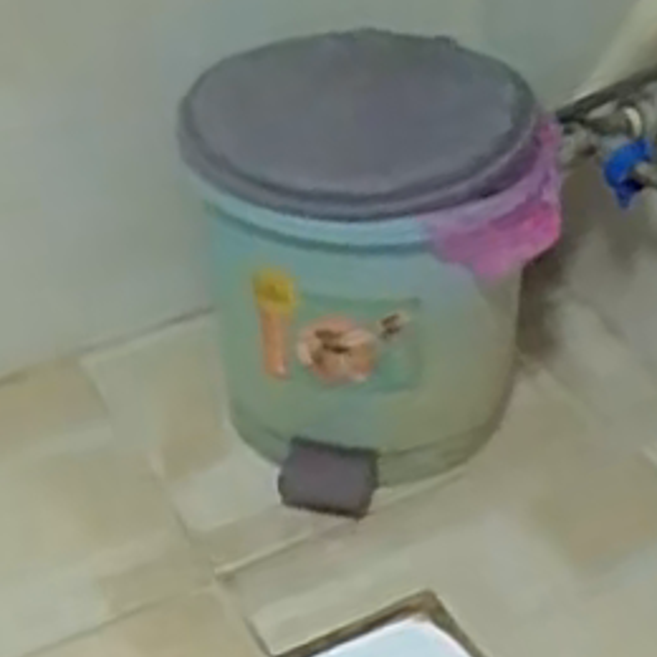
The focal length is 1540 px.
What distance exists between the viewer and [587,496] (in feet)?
3.41

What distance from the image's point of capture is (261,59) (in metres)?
1.04

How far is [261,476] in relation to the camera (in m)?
1.03

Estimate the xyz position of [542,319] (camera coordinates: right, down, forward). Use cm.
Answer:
(17.1, -0.7, 122.6)

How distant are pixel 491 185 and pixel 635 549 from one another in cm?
26.9

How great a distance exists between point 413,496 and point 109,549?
0.661ft

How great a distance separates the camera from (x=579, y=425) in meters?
1.09

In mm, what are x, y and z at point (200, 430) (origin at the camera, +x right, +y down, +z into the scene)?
(-90, 72, 1089)

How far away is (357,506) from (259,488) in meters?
0.07

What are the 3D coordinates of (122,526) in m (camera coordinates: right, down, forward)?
(-0.134, 0.129, 1.016)

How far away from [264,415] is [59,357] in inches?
7.59

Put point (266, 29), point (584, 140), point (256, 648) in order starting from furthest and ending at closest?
point (266, 29) → point (584, 140) → point (256, 648)

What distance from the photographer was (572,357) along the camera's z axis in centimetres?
117.9

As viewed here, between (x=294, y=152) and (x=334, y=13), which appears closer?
(x=294, y=152)

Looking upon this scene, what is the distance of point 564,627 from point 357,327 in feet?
0.73

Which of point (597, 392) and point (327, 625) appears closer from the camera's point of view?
point (327, 625)

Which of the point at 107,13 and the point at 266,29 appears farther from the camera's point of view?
the point at 266,29

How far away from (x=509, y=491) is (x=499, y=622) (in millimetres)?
115

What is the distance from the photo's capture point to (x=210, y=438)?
3.525ft

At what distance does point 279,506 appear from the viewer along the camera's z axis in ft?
3.32

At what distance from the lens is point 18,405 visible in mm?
1134

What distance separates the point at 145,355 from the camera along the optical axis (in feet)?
3.84

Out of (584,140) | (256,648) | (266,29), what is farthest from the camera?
(266,29)
